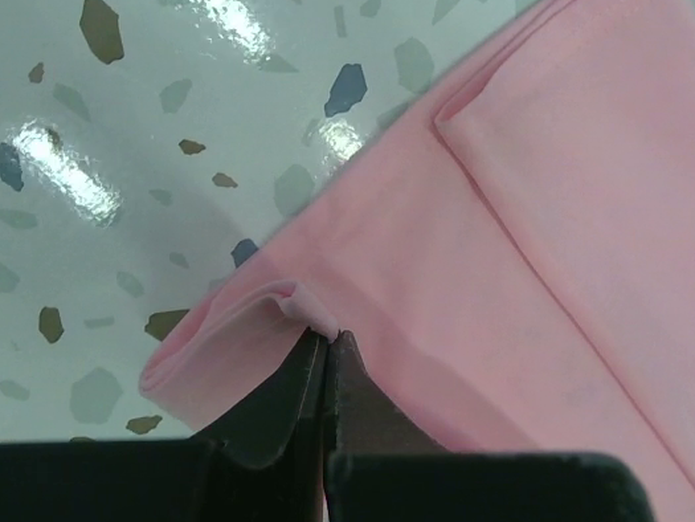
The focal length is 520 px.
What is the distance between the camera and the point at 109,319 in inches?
7.66

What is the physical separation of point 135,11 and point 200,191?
63 millimetres

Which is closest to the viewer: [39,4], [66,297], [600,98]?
[39,4]

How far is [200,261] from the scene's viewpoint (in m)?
0.196

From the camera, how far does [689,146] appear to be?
0.223 meters

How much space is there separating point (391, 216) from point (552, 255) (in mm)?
76

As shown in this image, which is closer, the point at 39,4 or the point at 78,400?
the point at 39,4

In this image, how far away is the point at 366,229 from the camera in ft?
0.675

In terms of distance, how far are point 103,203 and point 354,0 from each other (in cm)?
11.5

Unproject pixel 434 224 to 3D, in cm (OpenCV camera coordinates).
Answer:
(3.6, -1.5, 21.0)

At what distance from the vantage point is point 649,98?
0.702 ft

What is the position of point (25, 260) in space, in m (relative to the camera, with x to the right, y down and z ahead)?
(-0.114, 0.000, 0.184)

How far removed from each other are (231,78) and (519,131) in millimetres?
114

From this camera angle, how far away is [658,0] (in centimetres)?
20.5

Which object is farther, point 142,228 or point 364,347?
point 364,347

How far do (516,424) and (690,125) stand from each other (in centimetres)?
15.5

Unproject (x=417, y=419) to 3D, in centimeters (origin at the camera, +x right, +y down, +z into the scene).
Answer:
(3.1, 7.1, 23.1)

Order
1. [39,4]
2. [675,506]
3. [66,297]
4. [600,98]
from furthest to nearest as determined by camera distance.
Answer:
[675,506], [600,98], [66,297], [39,4]

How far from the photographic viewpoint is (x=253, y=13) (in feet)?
0.587

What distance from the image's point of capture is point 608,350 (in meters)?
0.240

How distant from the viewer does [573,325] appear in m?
0.233

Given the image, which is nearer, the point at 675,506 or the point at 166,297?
the point at 166,297

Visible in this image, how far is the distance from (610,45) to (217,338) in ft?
0.641
